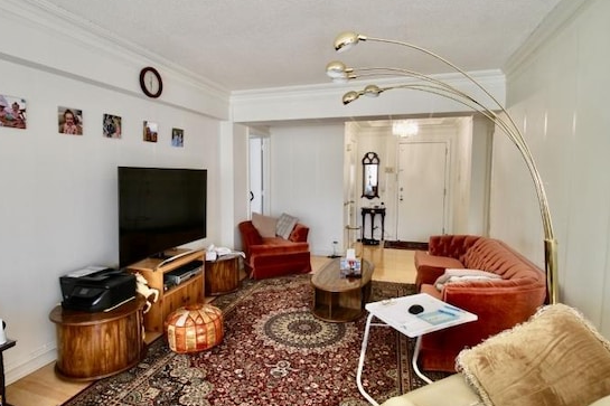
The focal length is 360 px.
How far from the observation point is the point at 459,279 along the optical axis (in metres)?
2.90

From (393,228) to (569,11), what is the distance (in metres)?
5.66

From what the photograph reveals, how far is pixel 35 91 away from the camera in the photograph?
2475mm

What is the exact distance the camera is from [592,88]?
2148 millimetres

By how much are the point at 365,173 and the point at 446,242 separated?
344cm

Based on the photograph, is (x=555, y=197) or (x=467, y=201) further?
(x=467, y=201)

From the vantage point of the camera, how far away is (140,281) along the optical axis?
116 inches

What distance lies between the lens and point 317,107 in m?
4.58

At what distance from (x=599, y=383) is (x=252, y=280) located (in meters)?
3.94

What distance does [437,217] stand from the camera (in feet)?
24.4

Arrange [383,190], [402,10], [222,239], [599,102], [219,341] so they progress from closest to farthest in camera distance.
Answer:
[599,102] → [402,10] → [219,341] → [222,239] → [383,190]

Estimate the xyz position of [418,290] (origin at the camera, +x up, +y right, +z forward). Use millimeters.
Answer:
(-986, 1269, 4140)

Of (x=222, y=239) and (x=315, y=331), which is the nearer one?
(x=315, y=331)

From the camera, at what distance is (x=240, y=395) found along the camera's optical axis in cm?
230

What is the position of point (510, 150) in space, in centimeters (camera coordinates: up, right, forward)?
(53, 208, 377)

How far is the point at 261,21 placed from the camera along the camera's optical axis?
8.45 ft

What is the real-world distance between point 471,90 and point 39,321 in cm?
456

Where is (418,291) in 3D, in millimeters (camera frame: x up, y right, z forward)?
(-1000, 1270, 4144)

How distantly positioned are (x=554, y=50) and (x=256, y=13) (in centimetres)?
216

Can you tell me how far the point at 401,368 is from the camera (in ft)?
8.73

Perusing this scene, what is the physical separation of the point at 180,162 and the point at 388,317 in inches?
116

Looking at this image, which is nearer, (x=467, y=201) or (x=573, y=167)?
(x=573, y=167)

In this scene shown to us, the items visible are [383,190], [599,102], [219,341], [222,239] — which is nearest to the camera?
[599,102]
